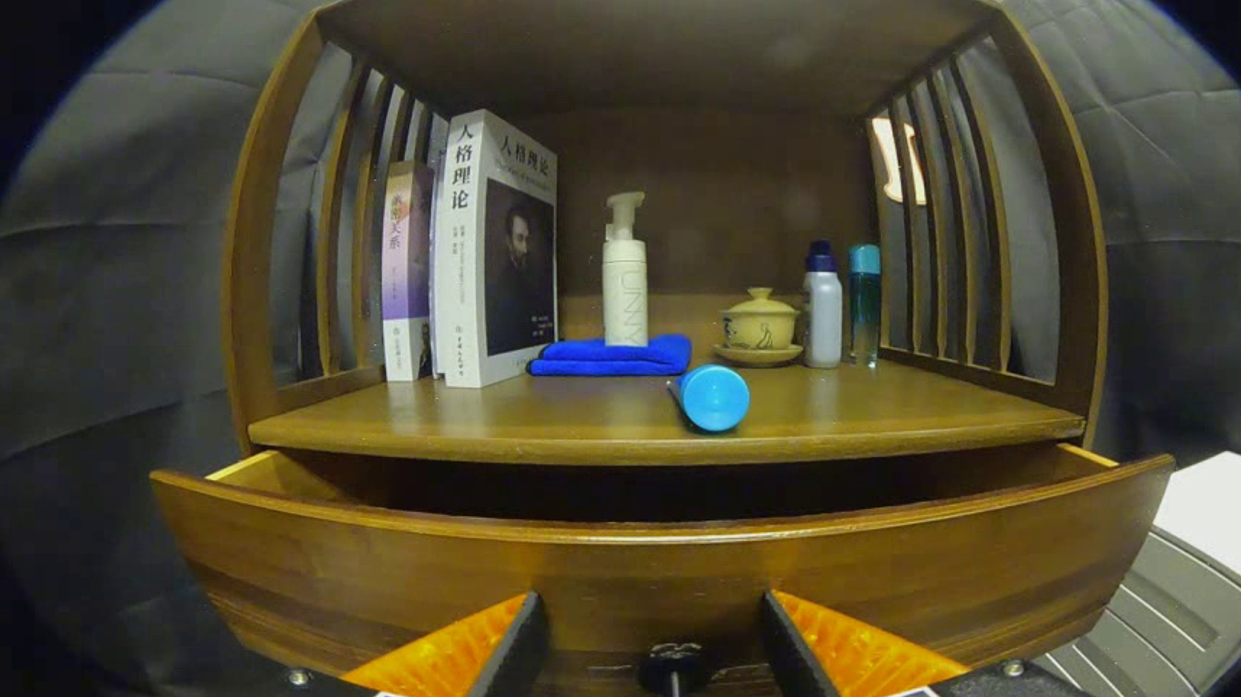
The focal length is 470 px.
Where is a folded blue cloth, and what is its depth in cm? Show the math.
Position in the image: (611, 359)
Edges: (541, 355), (690, 355)
Size in the image = 690 - 541 = 149 px
Real size ~ 13.3 cm
Depth = focal length * real size / size in the image = 470 * 13.3 / 149 = 42.0 cm
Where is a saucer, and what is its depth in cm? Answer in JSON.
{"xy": [761, 357], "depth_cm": 43.8}
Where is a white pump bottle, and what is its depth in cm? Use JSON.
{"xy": [624, 272], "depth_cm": 44.2}
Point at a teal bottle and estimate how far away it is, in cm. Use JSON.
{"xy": [864, 294], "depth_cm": 45.2}
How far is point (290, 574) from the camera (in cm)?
14.2
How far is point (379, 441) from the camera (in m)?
0.22
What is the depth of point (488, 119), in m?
0.32
